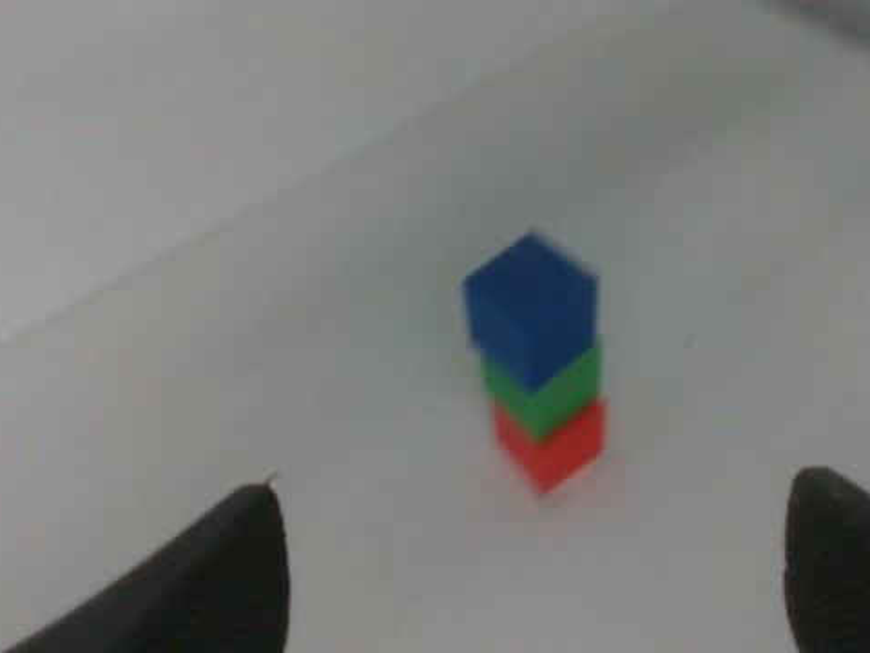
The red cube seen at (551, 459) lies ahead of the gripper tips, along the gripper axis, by 0.319 meters.
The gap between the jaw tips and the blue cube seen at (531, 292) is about 0.289 meters.
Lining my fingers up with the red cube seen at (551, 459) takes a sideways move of 0.021 meters to the right.
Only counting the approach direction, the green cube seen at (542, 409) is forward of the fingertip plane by 0.300 meters.
